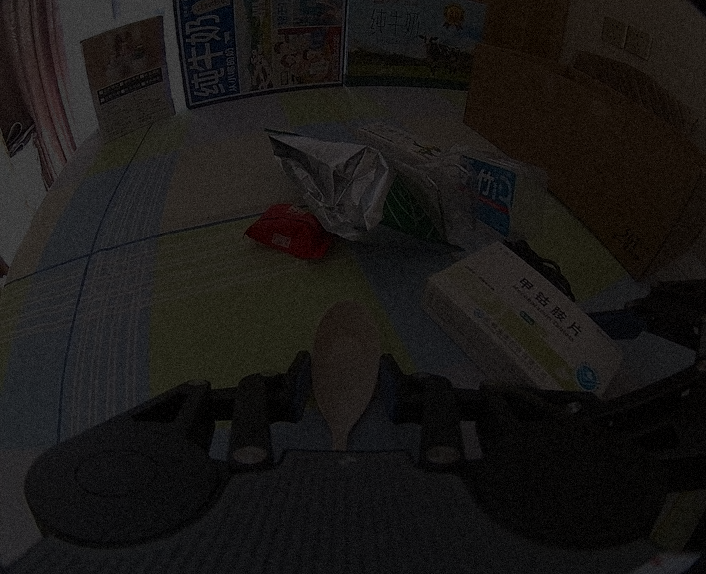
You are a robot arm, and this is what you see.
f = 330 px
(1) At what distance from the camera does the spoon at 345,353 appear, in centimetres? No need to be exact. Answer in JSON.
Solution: {"estimate_cm": 16}
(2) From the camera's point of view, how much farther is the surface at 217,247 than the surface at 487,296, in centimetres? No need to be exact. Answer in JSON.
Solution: {"estimate_cm": 6}
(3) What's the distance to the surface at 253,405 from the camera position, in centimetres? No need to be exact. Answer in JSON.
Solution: {"estimate_cm": 8}
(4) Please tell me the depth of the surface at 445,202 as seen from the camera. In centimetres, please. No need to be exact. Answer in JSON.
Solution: {"estimate_cm": 22}
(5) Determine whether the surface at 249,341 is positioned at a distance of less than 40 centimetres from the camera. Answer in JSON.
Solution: {"estimate": true}
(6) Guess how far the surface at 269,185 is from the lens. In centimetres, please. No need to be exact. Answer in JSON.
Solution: {"estimate_cm": 29}
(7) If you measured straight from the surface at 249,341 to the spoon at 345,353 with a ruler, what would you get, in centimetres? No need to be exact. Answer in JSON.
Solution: {"estimate_cm": 6}
